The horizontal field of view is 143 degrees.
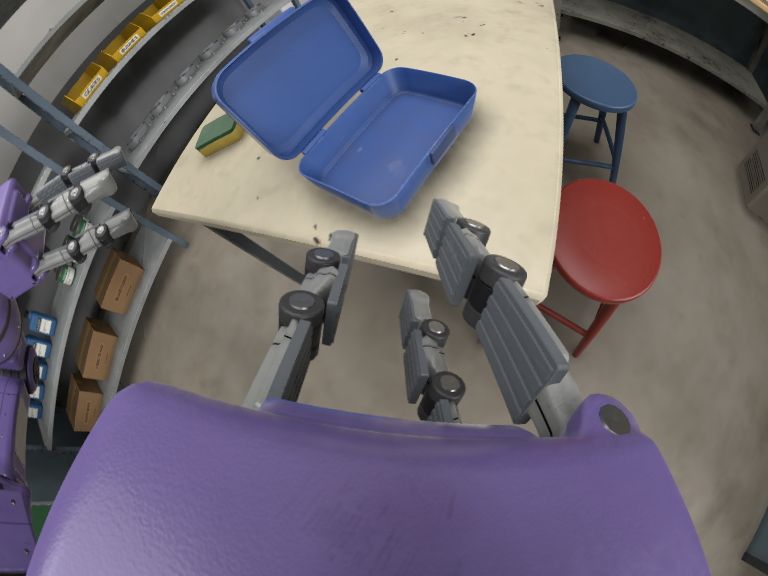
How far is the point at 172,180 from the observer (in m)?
0.49

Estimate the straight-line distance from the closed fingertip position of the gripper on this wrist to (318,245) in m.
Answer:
0.21

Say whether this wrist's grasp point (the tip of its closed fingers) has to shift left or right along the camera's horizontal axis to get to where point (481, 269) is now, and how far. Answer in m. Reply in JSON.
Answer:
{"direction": "right", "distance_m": 0.029}

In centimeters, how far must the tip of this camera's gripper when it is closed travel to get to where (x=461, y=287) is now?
5.5

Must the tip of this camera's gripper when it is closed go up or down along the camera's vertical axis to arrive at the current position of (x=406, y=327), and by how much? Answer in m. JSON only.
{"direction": "down", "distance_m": 0.027}

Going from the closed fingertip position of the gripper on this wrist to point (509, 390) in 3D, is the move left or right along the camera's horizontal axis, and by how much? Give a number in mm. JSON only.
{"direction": "right", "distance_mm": 29}

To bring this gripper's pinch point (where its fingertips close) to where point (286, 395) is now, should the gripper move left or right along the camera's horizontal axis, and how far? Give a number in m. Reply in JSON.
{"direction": "left", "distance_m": 0.024}

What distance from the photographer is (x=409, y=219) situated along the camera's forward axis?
0.32 m

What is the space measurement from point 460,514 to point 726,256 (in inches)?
64.24

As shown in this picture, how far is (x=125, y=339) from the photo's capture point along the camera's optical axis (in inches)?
50.12

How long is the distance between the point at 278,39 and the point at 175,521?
40.6 cm

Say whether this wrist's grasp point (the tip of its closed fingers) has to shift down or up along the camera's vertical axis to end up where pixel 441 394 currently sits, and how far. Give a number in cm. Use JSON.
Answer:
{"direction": "down", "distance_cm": 4.7}

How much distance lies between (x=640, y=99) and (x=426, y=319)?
1.92 m

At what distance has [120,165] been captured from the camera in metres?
0.21

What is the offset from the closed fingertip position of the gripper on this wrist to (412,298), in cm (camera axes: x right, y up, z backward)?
(1.5, -1.2, -1.9)

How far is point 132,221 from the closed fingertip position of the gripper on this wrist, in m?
0.25

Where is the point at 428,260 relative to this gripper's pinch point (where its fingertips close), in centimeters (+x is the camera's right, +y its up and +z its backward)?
(4.3, 2.0, -15.0)

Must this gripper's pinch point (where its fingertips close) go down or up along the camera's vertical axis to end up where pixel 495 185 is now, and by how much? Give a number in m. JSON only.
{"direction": "up", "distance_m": 0.103}

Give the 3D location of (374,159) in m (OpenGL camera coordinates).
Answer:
(-0.011, 0.155, -0.348)

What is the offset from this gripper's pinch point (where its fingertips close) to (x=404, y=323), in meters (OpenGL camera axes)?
(0.010, -0.026, -0.018)
